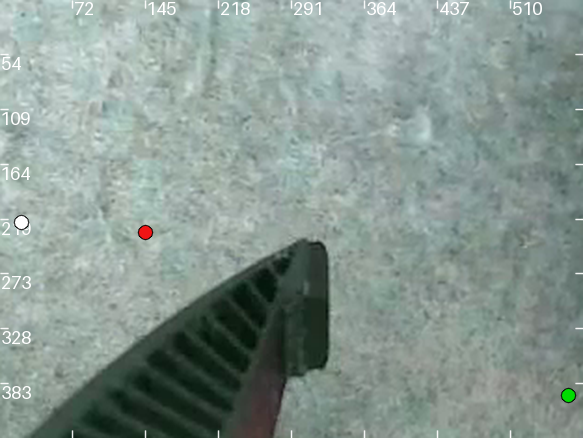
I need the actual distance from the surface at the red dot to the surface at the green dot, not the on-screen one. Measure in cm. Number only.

14

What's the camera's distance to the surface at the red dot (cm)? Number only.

24

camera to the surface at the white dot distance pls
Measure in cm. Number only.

24

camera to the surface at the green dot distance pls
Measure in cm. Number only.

26

